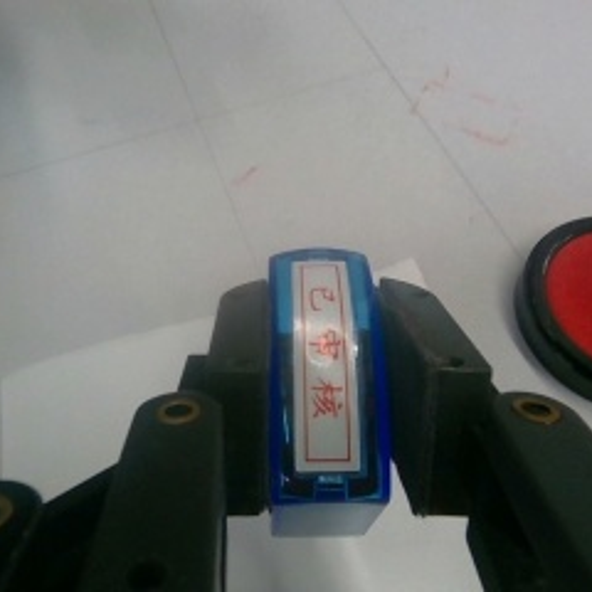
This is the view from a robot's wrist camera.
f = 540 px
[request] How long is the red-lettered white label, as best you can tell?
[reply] 1.4 inches
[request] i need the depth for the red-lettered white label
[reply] 3.5 inches
